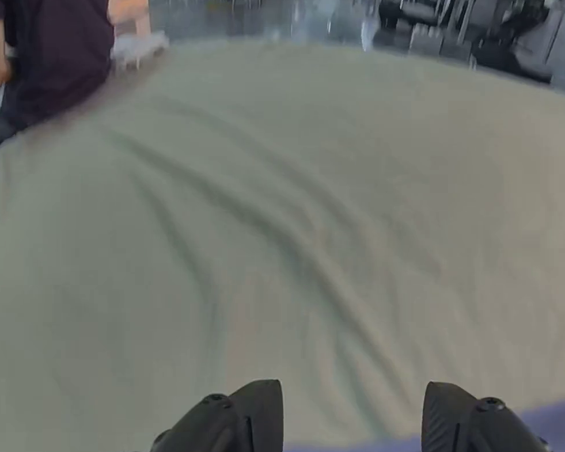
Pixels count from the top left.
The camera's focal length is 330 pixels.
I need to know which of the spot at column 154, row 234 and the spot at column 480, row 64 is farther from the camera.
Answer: spot at column 480, row 64
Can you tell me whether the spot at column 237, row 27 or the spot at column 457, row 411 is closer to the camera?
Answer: spot at column 457, row 411
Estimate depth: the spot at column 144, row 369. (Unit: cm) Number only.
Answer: 22.7
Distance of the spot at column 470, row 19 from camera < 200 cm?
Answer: no
